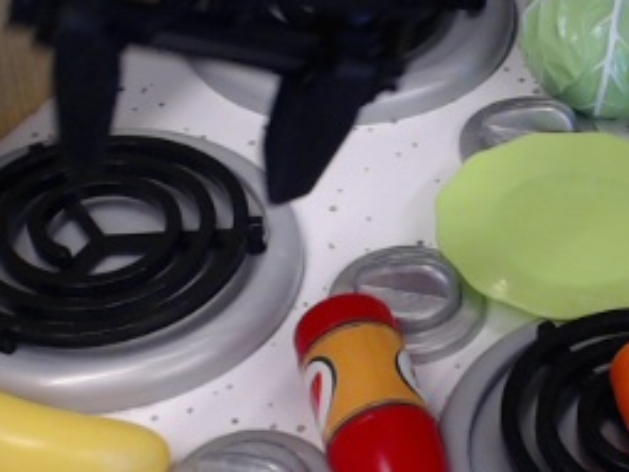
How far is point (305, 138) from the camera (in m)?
0.40
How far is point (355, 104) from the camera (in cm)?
38.9
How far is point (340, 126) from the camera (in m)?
0.39
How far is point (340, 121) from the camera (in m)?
0.39
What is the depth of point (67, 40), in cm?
35.8
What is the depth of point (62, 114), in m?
0.38
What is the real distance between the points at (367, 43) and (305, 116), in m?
0.03
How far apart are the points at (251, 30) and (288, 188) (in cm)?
4.9
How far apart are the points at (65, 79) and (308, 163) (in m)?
0.07
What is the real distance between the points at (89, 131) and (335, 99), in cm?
6.3
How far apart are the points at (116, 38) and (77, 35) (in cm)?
0.9
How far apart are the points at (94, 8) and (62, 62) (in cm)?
1.6
